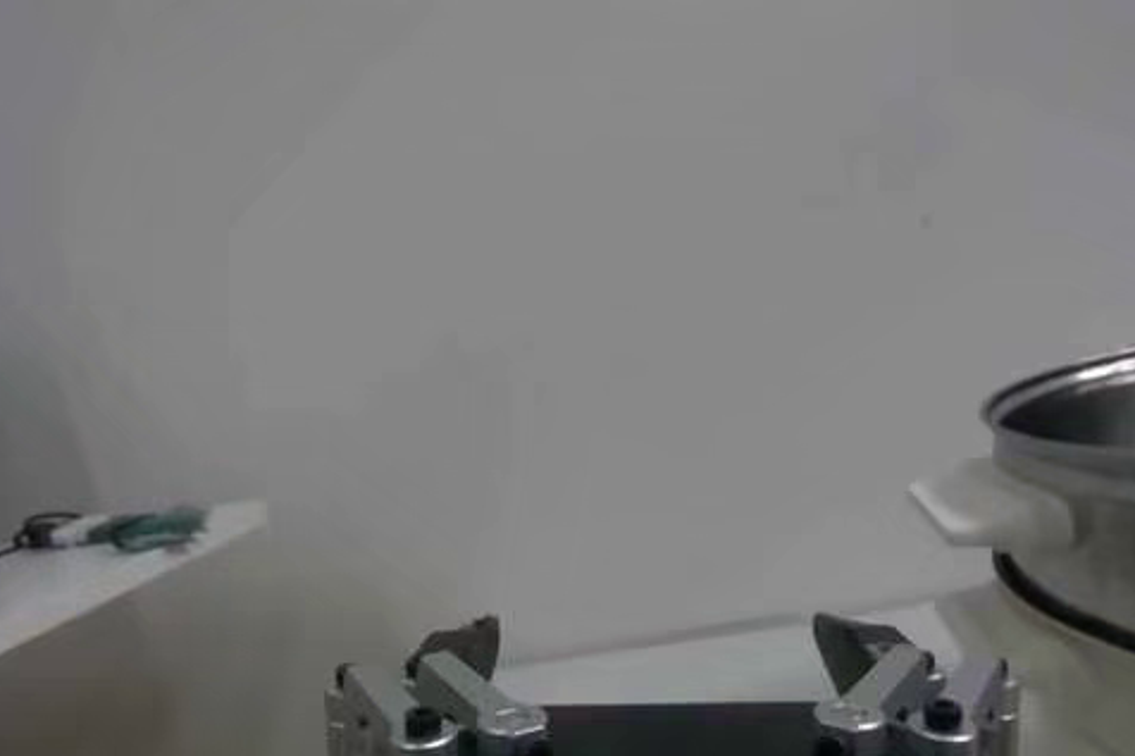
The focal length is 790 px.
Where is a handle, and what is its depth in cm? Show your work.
Location: (988, 511)
Edges: (916, 504), (1067, 504)
Size in pixels = 1067 - 916 = 151 px
True size ≈ 5.9 cm
Depth = focal length * true size / size in pixels = 790 * 5.9 / 151 = 30.9 cm
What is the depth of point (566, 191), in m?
0.663
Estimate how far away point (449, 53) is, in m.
0.650
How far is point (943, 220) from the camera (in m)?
0.639
